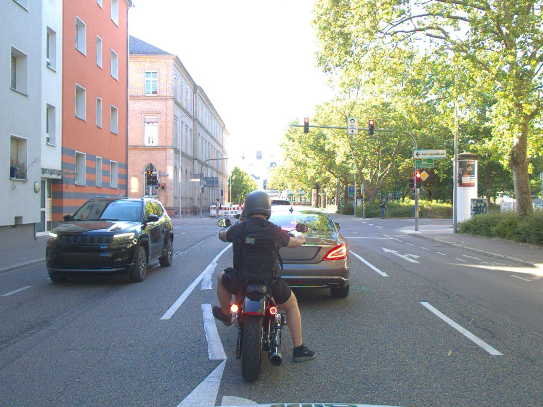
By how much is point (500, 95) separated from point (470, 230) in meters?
9.51

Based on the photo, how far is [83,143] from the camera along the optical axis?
79.7ft

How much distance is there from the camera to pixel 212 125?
76511 mm

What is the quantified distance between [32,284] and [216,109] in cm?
6601

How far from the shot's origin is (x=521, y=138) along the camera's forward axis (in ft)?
68.1

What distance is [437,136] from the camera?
49.8 metres

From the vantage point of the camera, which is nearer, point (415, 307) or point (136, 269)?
point (415, 307)

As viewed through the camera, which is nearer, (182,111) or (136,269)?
(136,269)

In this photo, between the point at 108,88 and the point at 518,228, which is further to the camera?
the point at 108,88

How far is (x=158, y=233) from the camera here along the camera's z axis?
12.2 m

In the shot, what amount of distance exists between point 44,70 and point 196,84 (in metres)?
39.6

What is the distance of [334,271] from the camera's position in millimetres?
7889

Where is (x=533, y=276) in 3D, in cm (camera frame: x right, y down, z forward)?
(576, 153, 1194)

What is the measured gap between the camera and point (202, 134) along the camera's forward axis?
66.4 metres

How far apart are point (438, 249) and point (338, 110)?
3497cm

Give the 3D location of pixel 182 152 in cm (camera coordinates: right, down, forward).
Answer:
(-850, -461, 5261)

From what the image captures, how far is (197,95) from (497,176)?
109 ft

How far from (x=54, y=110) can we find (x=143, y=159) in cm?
2710

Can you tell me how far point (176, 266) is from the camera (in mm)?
13291

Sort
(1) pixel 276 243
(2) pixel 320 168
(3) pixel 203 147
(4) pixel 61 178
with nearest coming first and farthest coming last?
(1) pixel 276 243 → (4) pixel 61 178 → (3) pixel 203 147 → (2) pixel 320 168

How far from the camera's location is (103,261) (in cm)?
1066

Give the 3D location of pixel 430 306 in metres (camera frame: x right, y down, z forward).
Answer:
(2.40, 1.47, 8.21)

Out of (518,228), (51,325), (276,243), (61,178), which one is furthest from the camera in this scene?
(61,178)
